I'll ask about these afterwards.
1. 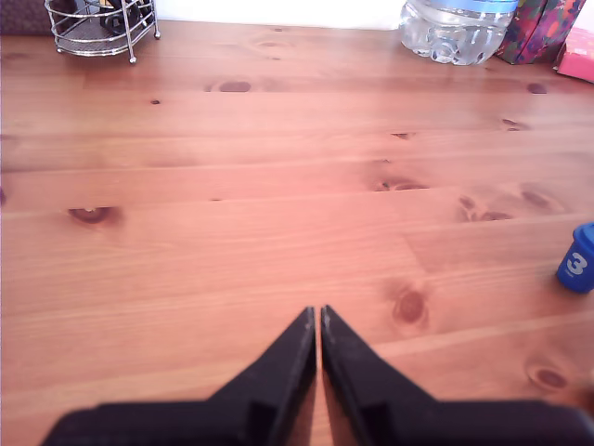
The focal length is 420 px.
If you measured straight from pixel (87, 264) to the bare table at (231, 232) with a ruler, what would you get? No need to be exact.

0.09 m.

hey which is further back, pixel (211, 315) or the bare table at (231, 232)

The bare table at (231, 232).

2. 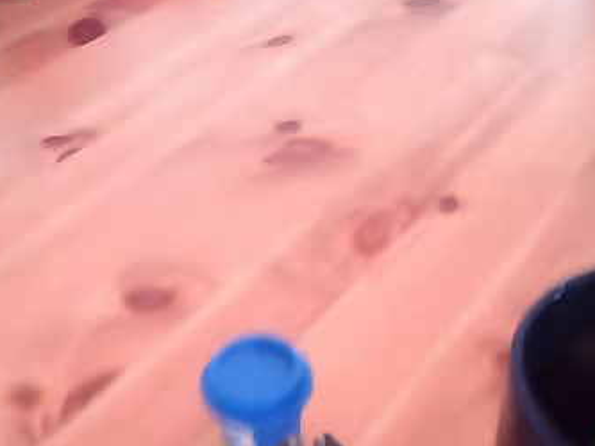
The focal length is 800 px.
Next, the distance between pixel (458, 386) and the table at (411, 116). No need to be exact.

0.19 m.

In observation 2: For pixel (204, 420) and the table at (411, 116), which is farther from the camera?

The table at (411, 116).

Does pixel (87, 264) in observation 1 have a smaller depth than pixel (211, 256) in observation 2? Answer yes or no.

Yes.

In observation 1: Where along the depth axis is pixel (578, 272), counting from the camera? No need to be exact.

0.28 m.

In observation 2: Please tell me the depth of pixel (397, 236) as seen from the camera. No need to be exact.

0.37 m.

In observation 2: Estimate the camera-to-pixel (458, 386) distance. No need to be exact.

0.30 m.

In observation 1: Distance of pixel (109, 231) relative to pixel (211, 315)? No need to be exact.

0.10 m.

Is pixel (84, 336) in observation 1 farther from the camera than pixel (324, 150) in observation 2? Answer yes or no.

No.

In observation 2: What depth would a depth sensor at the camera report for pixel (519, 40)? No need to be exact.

0.52 m.

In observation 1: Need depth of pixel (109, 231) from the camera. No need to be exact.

0.29 m.

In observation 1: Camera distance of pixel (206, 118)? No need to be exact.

0.41 m.

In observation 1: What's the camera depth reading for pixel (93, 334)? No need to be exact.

0.23 m.

